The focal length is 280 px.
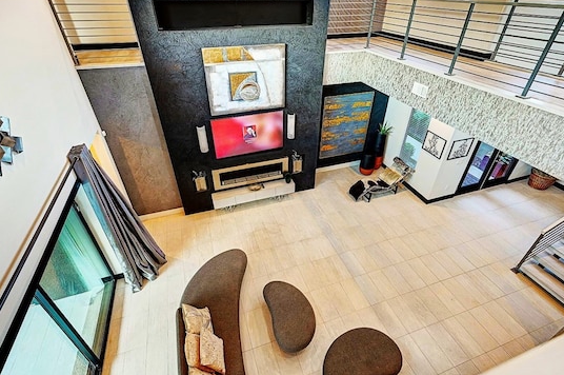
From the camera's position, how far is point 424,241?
5.34 m

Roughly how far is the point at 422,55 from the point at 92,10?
18.6 feet

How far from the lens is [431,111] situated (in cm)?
394

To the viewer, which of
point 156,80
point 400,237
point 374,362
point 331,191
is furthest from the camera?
point 331,191

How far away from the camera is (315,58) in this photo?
4868 mm

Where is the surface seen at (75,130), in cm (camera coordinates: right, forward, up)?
(-254, 348, 71)

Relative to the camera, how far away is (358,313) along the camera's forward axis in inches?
166

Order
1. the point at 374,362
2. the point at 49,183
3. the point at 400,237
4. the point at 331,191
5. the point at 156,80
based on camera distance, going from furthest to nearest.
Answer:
the point at 331,191
the point at 400,237
the point at 156,80
the point at 374,362
the point at 49,183

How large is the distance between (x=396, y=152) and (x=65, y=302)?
6825mm

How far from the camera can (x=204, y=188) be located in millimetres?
5607

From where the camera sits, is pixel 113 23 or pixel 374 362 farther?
pixel 113 23

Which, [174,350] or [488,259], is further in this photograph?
[488,259]

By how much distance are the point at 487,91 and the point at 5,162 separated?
180 inches

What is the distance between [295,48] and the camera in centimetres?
467

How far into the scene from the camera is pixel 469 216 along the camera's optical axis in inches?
231

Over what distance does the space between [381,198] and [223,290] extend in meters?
4.07

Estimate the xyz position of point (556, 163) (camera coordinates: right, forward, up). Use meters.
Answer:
(2.69, 2.71, 0.23)

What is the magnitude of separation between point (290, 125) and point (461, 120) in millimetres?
2858

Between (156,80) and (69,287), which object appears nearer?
(69,287)

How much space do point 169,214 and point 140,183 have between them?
921mm

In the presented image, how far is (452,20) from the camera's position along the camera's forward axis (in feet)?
16.5

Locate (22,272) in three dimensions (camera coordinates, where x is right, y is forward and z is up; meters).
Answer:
(-1.94, 2.16, -0.63)

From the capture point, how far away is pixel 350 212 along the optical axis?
6.04m
